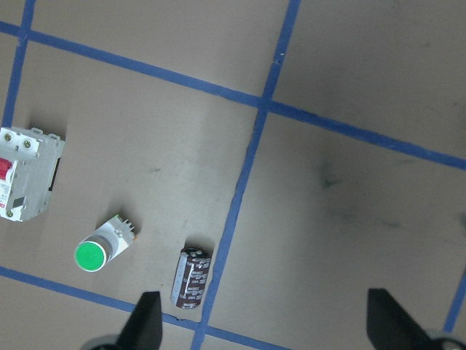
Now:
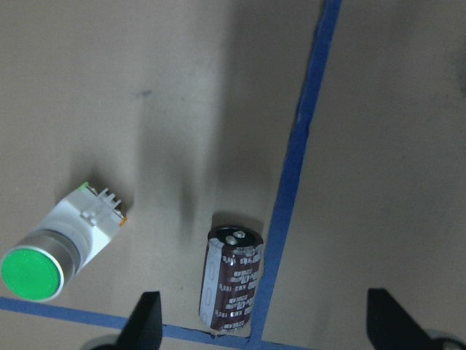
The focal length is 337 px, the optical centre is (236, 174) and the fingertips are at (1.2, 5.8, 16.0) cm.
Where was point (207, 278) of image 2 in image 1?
[177, 275]
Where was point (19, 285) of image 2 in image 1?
[83, 260]
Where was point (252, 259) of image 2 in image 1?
[203, 265]
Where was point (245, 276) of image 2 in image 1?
[198, 275]
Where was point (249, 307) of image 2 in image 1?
[199, 295]
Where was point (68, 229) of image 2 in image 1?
[108, 237]
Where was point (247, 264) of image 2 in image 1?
[200, 268]
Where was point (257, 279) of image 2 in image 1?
[206, 280]
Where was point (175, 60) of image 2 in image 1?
[174, 155]
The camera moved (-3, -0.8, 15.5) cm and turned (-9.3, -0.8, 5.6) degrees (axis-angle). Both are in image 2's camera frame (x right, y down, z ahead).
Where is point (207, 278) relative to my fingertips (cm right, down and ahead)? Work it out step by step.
Same point in image 1: (177, 275)
Lens distortion: small
Corrected for the turn = (177, 275) rotated by (9.3, 0.8, -5.6) degrees = (191, 222)
Shift in y = 222 − 278 = -56 px
Pixels from centre = 222 − 174 = 48 px
Depth = (focal length × move down − pixels from centre × move ahead) ÷ shift = (337 × (-0.8) − 48 × 15.5) ÷ (-56) = (-269.6 − 744) ÷ (-56) = -1013.6 ÷ (-56) = 18.1 cm
Right of the camera = (x − centre x) × depth ÷ focal length = (207 − 236) × 18.1 ÷ 337 = -1.6 cm
Down from the camera = (y − centre y) × depth ÷ focal length = (278 − 174) × 18.1 ÷ 337 = 5.6 cm
Offset = (right, down, depth) − fingertips = (-1.6, 5.6, 18.1) − (1.2, 5.8, 16.0) = (-2.8, -0.2, 2.1) cm
Between the fingers? no
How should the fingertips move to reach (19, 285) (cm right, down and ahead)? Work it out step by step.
Same point in image 1: (83, 260)
Lens distortion: small
Corrected for the turn = (83, 260) rotated by (9.3, 0.8, -5.6) degrees = (99, 217)
Shift in x = 99 − 19 = 80 px
Pixels from centre = 99 − 236 = -137 px
Depth = (focal length × move right − pixels from centre × move ahead) ÷ shift = (337 × (-3) − (-137) × 15.5) ÷ 80 = (-1011 − (-2123.5)) ÷ 80 = 1112.5 ÷ 80 = 13.9 cm
Right of the camera = (x − centre x) × depth ÷ focal length = (19 − 236) × 13.9 ÷ 337 = -9.0 cm
Down from the camera = (y − centre y) × depth ÷ focal length = (285 − 174) × 13.9 ÷ 337 = 4.6 cm
Offset = (right, down, depth) − fingertips = (-9.0, 4.6, 13.9) − (1.2, 5.8, 16.0) = (-10.2, -1.2, -2.1) cm
Between the fingers? no
